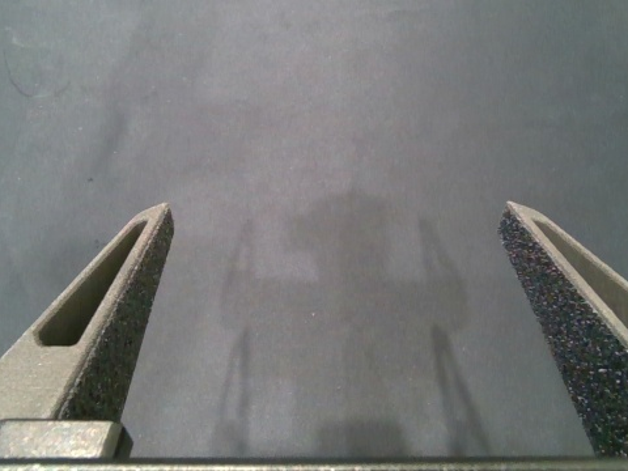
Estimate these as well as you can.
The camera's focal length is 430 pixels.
the surface at [223, 196] to the surface at [32, 435] straight line ... 207mm
depth of the surface at [223, 196] ... 260mm
camera-to-surface at [32, 435] distance ... 60mm
the surface at [599, 353] compared to the surface at [233, 279], nearer ... the surface at [599, 353]
viewer distance to the surface at [474, 172] ... 262mm
the surface at [479, 105] observed depth ... 282mm
estimated depth of the surface at [228, 204] ... 258mm
the surface at [233, 279] ↔ the surface at [228, 204] distance ... 48mm
